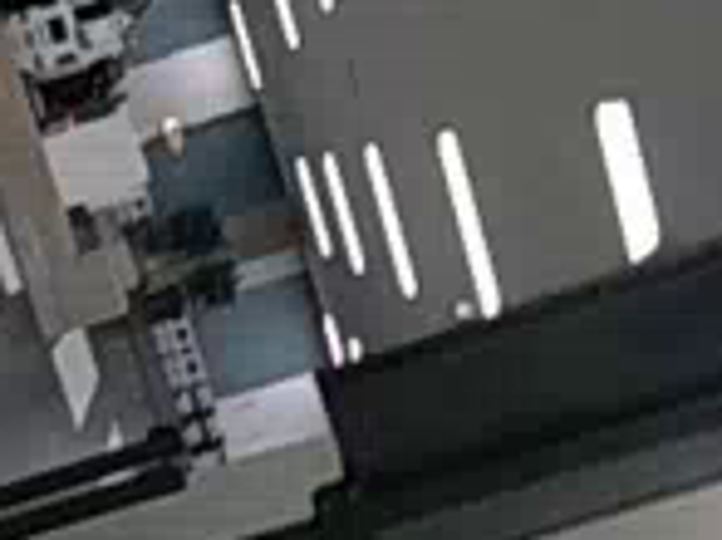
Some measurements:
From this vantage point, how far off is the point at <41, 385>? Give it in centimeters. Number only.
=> 577
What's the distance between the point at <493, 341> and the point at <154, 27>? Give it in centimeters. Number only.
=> 1355
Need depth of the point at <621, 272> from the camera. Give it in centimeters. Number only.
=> 168
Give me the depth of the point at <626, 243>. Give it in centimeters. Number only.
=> 457
